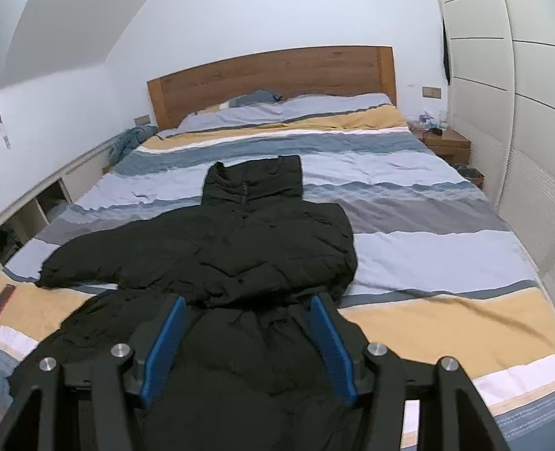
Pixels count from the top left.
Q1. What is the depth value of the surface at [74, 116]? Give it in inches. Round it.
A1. It's roughly 54 inches from the lens.

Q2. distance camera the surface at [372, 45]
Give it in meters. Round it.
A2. Its depth is about 1.39 meters.

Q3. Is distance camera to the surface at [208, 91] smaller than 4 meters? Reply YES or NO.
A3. YES.

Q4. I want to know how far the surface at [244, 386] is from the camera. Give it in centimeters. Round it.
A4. Close to 27 centimeters.

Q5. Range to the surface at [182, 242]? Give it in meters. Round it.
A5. Depth: 0.56 meters.

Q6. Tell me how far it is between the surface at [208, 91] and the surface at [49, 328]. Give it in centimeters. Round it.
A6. Just about 176 centimeters.

